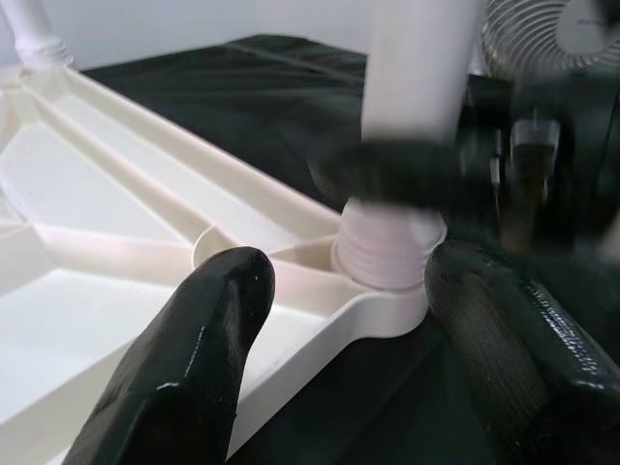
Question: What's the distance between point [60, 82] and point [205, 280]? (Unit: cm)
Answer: Around 46.0 centimeters.

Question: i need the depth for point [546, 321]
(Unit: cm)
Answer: Around 6.3 centimeters.

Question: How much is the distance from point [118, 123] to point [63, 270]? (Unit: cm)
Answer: Around 18.1 centimeters.

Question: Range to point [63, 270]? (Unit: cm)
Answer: Around 22.6 centimeters.

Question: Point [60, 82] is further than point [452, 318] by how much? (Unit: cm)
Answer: Around 33.6 centimeters.

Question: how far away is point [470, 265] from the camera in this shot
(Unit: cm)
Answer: Around 8.1 centimeters.

